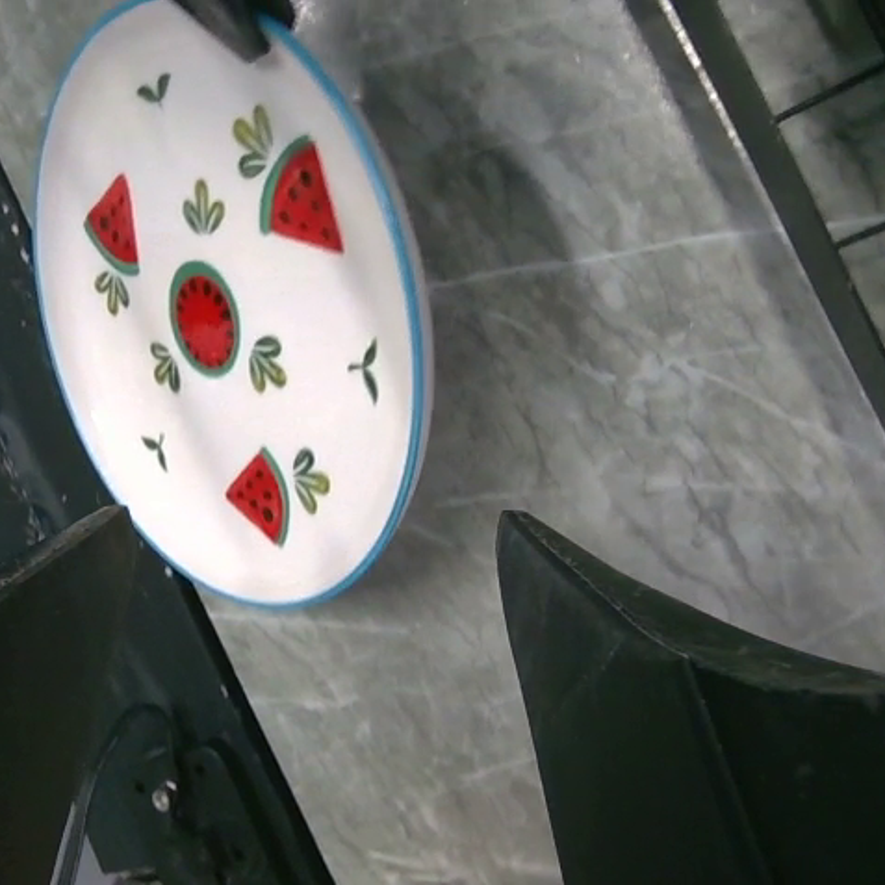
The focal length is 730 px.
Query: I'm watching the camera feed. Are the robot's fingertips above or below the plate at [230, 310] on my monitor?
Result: below
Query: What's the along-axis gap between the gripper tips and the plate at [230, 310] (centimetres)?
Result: 11.4
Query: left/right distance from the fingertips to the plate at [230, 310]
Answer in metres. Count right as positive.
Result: -0.032
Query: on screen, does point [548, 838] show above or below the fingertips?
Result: below
